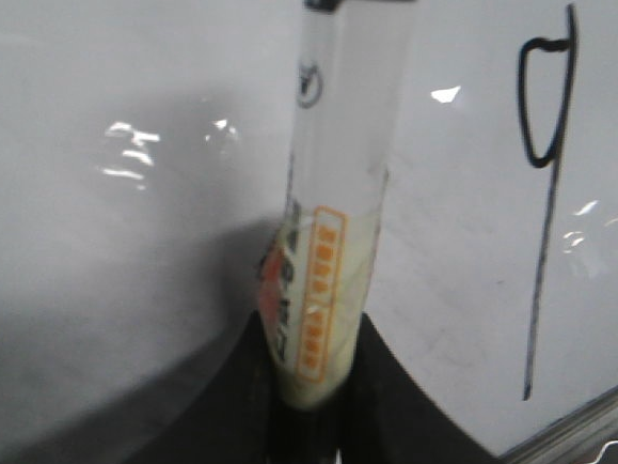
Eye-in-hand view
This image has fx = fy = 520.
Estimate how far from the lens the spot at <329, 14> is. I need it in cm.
6.4 cm.
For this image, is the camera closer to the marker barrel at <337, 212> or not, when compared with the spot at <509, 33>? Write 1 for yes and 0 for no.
1
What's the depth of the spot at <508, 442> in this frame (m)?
0.202 m.
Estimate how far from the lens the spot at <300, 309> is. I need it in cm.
8.5 cm.
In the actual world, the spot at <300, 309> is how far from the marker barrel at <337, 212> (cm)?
1.9 cm.
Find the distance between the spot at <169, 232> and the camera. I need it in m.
0.115 m.
